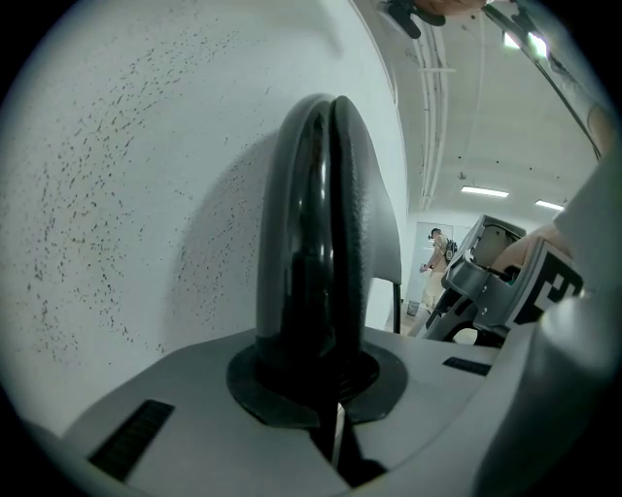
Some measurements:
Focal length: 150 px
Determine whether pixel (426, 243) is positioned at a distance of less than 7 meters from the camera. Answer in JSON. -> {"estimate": true}
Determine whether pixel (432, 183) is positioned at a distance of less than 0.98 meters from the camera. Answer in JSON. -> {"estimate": false}
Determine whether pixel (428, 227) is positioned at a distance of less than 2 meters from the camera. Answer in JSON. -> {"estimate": false}
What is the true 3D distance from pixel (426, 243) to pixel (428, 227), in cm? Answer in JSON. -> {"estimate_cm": 41.6}
